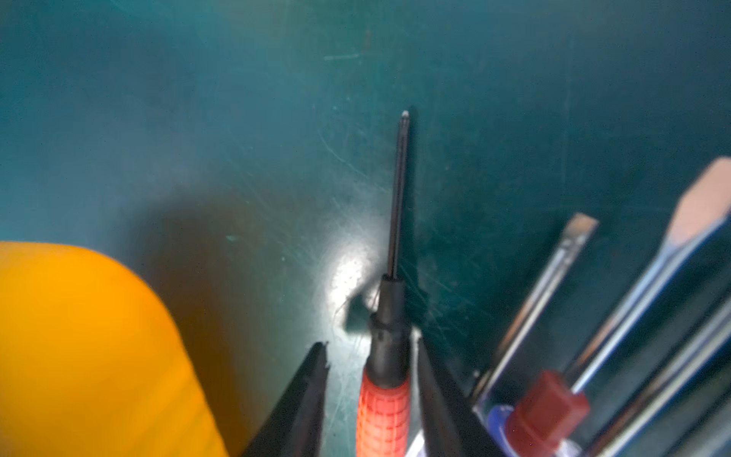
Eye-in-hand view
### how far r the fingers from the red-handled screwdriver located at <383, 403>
about 0.012 m

